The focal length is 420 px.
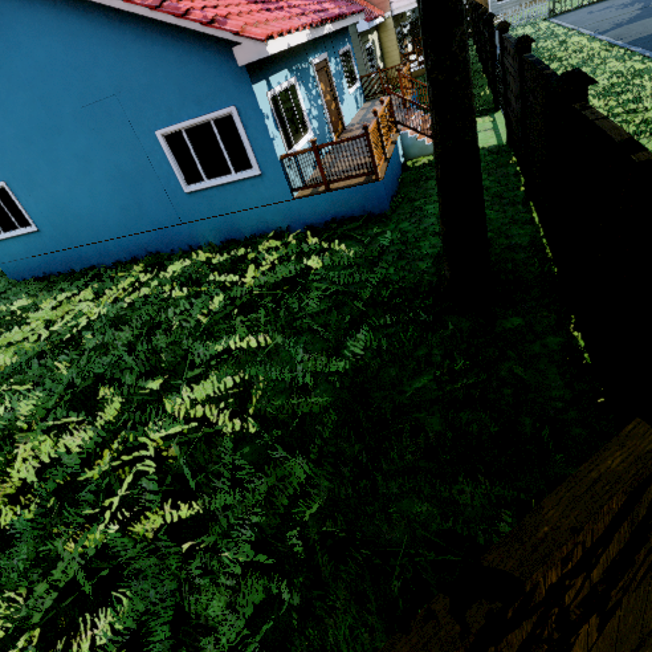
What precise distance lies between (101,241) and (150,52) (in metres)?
5.22

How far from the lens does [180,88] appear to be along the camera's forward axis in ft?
26.6

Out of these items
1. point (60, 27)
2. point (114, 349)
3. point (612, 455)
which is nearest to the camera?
point (612, 455)

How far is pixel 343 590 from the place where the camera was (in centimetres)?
343

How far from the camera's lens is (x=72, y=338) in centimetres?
878

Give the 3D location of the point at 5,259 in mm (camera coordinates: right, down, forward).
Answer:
(-9575, -2033, 12475)

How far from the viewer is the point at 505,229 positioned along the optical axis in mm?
7009

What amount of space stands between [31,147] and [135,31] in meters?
4.29

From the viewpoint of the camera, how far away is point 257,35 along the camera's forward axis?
702cm

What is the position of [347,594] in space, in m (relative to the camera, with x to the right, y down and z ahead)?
(0.17, 2.08, 3.47)

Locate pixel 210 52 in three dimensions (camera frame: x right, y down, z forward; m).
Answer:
(-2.17, -5.12, 7.56)

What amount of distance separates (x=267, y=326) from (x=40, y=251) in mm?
8933

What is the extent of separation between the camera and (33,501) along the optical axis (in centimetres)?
509

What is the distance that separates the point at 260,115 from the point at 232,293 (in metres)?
3.57

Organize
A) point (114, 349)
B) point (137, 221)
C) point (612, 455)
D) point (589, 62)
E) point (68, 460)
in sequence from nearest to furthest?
point (612, 455), point (68, 460), point (114, 349), point (137, 221), point (589, 62)

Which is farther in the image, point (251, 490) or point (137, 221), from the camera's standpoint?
point (137, 221)

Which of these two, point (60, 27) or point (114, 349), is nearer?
point (114, 349)

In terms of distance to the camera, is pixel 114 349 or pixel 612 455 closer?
pixel 612 455

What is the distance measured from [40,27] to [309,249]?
6895 millimetres

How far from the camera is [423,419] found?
4.46m

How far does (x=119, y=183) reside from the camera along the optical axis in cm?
985

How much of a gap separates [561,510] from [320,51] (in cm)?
1356

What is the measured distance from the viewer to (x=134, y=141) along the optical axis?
29.7 feet
